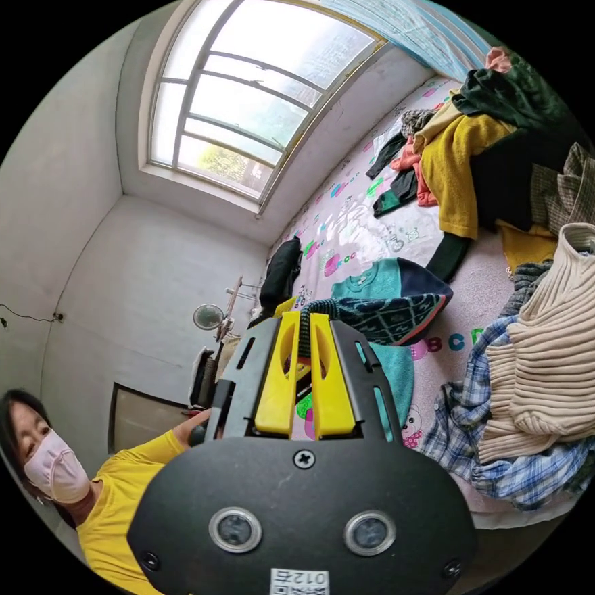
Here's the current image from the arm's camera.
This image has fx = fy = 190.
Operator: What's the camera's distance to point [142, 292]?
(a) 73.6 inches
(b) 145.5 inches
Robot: (a)
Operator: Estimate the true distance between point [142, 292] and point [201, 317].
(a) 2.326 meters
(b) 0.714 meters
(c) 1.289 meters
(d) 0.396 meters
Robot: (c)
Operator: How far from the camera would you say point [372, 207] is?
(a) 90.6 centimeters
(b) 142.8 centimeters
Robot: (a)
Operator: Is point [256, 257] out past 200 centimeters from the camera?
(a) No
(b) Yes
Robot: (b)
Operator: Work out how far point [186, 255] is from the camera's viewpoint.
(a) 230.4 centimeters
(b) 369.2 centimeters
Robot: (a)
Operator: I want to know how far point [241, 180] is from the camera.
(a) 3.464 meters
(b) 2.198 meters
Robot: (b)
